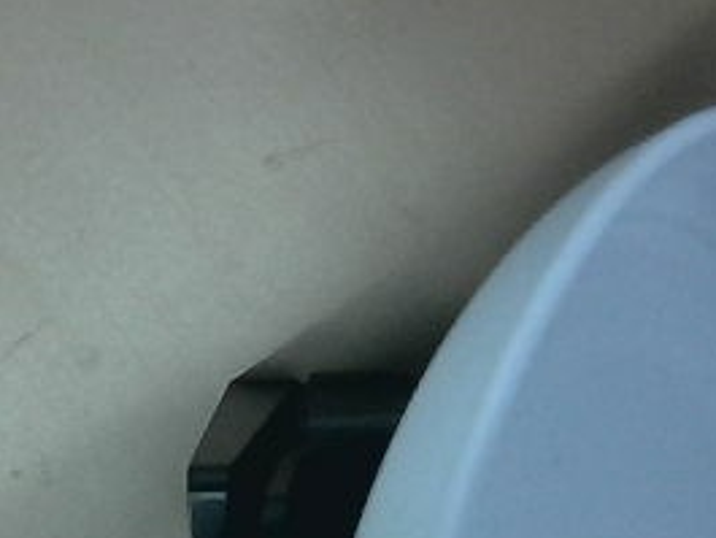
The spot at pixel 98,198 is how far from the camera? Give it in centimeters.

27.0cm

How far away from the viewer does the spot at pixel 258,314 sit? Give it in centimeters.

27.3cm

So how far is the spot at pixel 182,147 from the spot at pixel 98,198? Give it in centimeters.

2.1cm

I'd like to know which is nearer the camera: the spot at pixel 482,304 or the spot at pixel 182,147.

The spot at pixel 482,304

